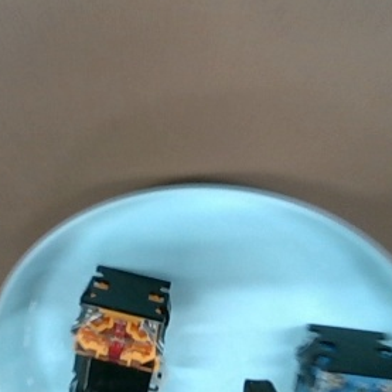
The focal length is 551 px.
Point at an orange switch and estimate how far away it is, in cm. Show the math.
Location: (118, 367)
Opposite edges: (74, 351), (161, 361)
Apparent size = √((161 - 74)² + (361 - 351)²) = 88 px
True size ≈ 3.5 cm
Distance from the camera = focal length × true size / apparent size = 551 × 3.5 / 88 = 21.9 cm
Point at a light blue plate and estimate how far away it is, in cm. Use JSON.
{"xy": [228, 251], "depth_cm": 22.2}
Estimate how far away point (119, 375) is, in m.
0.219
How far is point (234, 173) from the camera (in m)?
0.211
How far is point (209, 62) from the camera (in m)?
0.197
